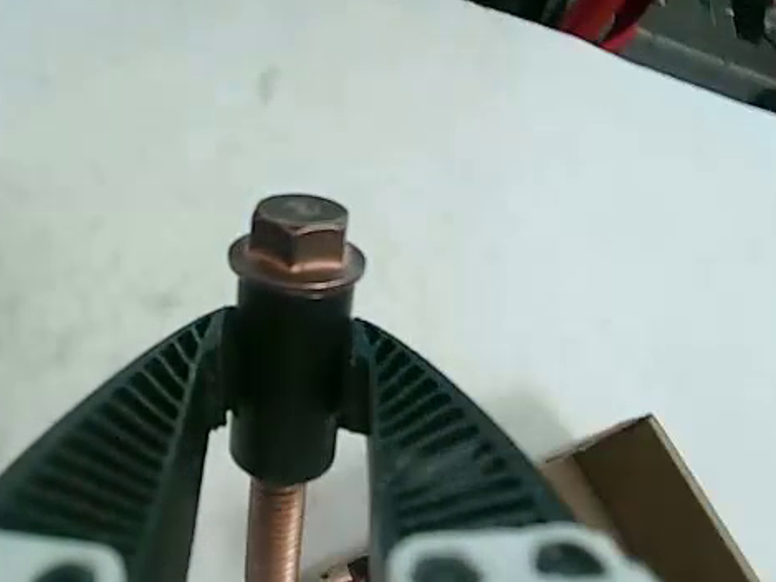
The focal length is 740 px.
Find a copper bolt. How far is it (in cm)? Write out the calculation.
Pixel: (278, 508)
Opposite edges: (247, 540), (300, 544)
Apparent size = √((300 - 247)² + (544 - 540)²) = 53 px
Real size ≈ 1.0 cm
Depth = focal length · real size / apparent size = 740 · 1.0 / 53 = 14.0 cm
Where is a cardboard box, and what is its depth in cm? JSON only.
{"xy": [622, 480], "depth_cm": 30.9}
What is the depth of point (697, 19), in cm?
186.6
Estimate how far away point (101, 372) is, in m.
0.298
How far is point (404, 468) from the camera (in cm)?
9.2
